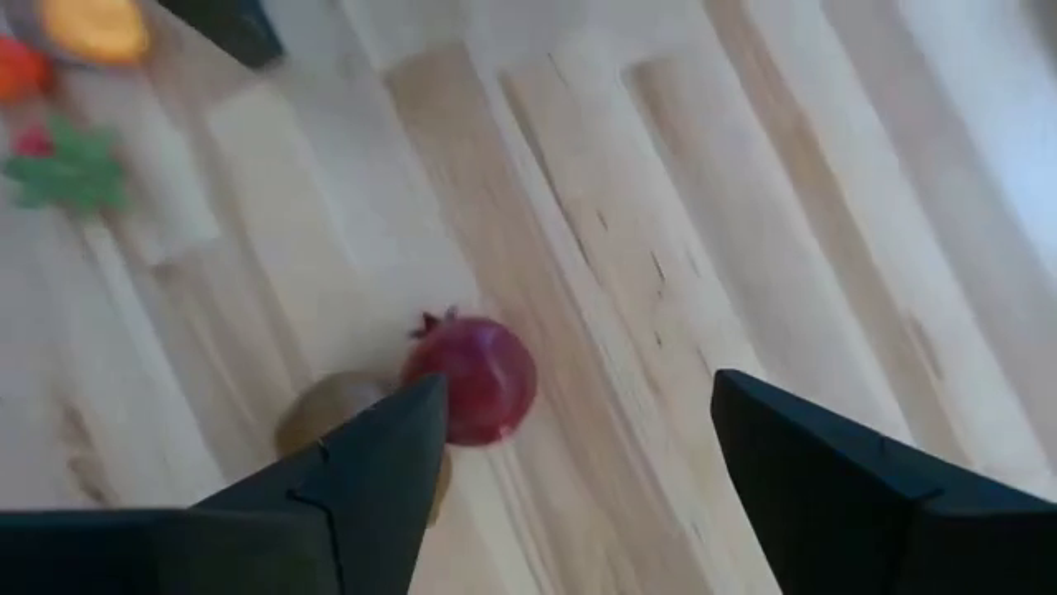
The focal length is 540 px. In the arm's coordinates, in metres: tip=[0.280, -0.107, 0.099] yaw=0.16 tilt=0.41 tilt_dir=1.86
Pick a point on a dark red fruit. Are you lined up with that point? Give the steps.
Dark red fruit: at (468, 349)
Going straight down, the gripper lands at: (579, 357)
Error right in the picture ~ -0.040 m
Error up in the picture ~ 0.004 m
Picture right, in the arm's axes = (cos(yaw), sin(yaw)) = (cos(0.16), sin(0.16)) = (0.987, 0.159)
Picture up, in the arm's axes = (-sin(yaw), cos(yaw)) = (-0.159, 0.987)
Move = error right * picture right + error up * picture up = -0.040 * (0.987, 0.159) + 0.004 * (-0.159, 0.987) = (-0.040, -0.002) m
New position = tip + move = (0.280, -0.107) + (-0.040, -0.002) = (0.240, -0.109) m
Distance to move = sqrt((-0.040)**2 + (-0.002)**2) = 0.040 m
Lined up (within 0.02 m)? 0.040 >= 0.02, so no
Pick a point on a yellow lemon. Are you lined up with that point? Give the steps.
Yellow lemon: at (96, 27)
Going straight down, the gripper lands at: (579, 357)
Error right in the picture ~ -0.184 m
Error up in the picture ~ 0.125 m
Picture right, in the arm's axes = (cos(yaw), sin(yaw)) = (cos(0.16), sin(0.16)) = (0.987, 0.159)
Picture up, in the arm's axes = (-sin(yaw), cos(yaw)) = (-0.159, 0.987)
Move = error right * picture right + error up * picture up = -0.184 * (0.987, 0.159) + 0.125 * (-0.159, 0.987) = (-0.201, 0.094) m
New position = tip + move = (0.280, -0.107) + (-0.201, 0.094) = (0.079, -0.013) m
Distance to move = sqrt((-0.201)**2 + 0.094**2) = 0.222 m
Lined up (within 0.02 m)? 0.222 >= 0.02, so no
